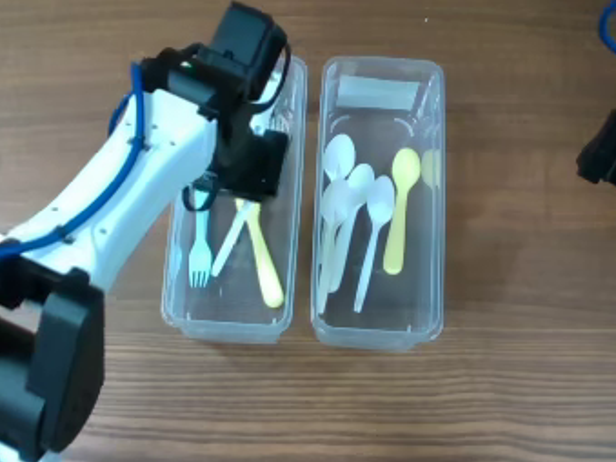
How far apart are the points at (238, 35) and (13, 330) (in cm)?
30.1
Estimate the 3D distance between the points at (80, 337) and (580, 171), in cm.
48.9
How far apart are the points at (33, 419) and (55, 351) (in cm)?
5.3
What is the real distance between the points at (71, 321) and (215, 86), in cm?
22.3
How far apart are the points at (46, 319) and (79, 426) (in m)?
0.100
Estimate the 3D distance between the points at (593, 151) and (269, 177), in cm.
28.9
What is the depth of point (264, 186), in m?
0.773
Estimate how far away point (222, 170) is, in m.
0.736
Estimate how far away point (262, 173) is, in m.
0.775
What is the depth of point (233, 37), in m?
0.668
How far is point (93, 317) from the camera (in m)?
0.474
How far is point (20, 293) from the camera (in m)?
0.512
